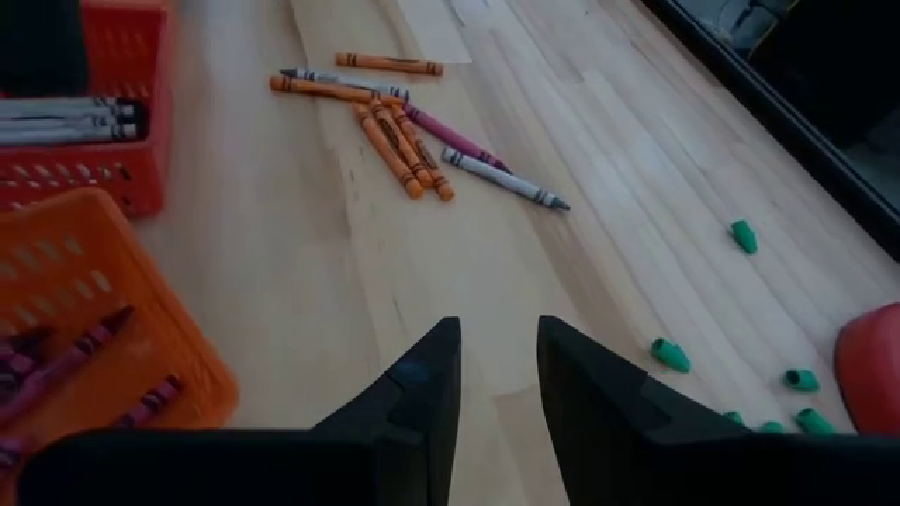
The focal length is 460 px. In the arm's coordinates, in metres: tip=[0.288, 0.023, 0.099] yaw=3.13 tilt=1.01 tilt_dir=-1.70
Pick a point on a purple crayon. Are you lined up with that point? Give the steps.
Purple crayon: at (155, 399)
Spot straight below the gripper: (430, 452)
Offset right in the image ≈ -0.114 m
Offset up in the image ≈ 0.013 m
Image right, in the arm's axes = (cos(yaw), sin(yaw)) = (cos(3.13), sin(3.13)) = (-1.000, 0.012)
Image up, in the arm's axes = (-sin(yaw), cos(yaw)) = (-0.012, -1.000)
Move = offset right × image right + offset up × image up = -0.114 × (-1.000, 0.012) + 0.013 × (-0.012, -1.000) = (0.114, -0.014) m
Goal = tip + move = (0.288, 0.023) + (0.114, -0.014) = (0.402, 0.009) m
Distance to move = √(0.114² + (-0.014)²) = 0.115 m
Lined up (within 0.02 m)? 0.115 ≥ 0.02, so no
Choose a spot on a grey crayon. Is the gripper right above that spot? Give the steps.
Grey crayon: at (504, 180)
Spot straight below the gripper: (430, 452)
Offset right in the image ≈ 0.042 m
Offset up in the image ≈ 0.168 m
Image right, in the arm's axes = (cos(yaw), sin(yaw)) = (cos(3.13), sin(3.13)) = (-1.000, 0.012)
Image up, in the arm's axes = (-sin(yaw), cos(yaw)) = (-0.012, -1.000)
Move = offset right × image right + offset up × image up = 0.042 × (-1.000, 0.012) + 0.168 × (-0.012, -1.000) = (-0.044, -0.167) m
Goal = tip + move = (0.288, 0.023) + (-0.044, -0.167) = (0.244, -0.144) m
Distance to move = √((-0.044)² + (-0.167)²) = 0.173 m
Lined up (within 0.02 m)? 0.173 ≥ 0.02, so no
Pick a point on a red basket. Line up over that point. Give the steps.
Red basket: at (120, 167)
Spot straight below the gripper: (430, 452)
Offset right in the image ≈ -0.151 m
Offset up in the image ≈ 0.104 m
Image right, in the arm's axes = (cos(yaw), sin(yaw)) = (cos(3.13), sin(3.13)) = (-1.000, 0.012)
Image up, in the arm's axes = (-sin(yaw), cos(yaw)) = (-0.012, -1.000)
Move = offset right × image right + offset up × image up = -0.151 × (-1.000, 0.012) + 0.104 × (-0.012, -1.000) = (0.150, -0.106) m
Goal = tip + move = (0.288, 0.023) + (0.150, -0.106) = (0.438, -0.083) m
Distance to move = √(0.150² + (-0.106)²) = 0.184 m
Lined up before moving (within 0.02 m)? 0.184 ≥ 0.02, so no
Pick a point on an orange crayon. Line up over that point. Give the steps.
Orange crayon: at (398, 167)
Spot straight below the gripper: (430, 452)
Offset right in the image ≈ -0.026 m
Offset up in the image ≈ 0.165 m
Image right, in the arm's axes = (cos(yaw), sin(yaw)) = (cos(3.13), sin(3.13)) = (-1.000, 0.012)
Image up, in the arm's axes = (-sin(yaw), cos(yaw)) = (-0.012, -1.000)
Move = offset right × image right + offset up × image up = -0.026 × (-1.000, 0.012) + 0.165 × (-0.012, -1.000) = (0.024, -0.165) m
Goal = tip + move = (0.288, 0.023) + (0.024, -0.165) = (0.312, -0.142) m
Distance to move = √(0.024² + (-0.165)²) = 0.167 m
Lined up before moving (within 0.02 m)? 0.167 ≥ 0.02, so no
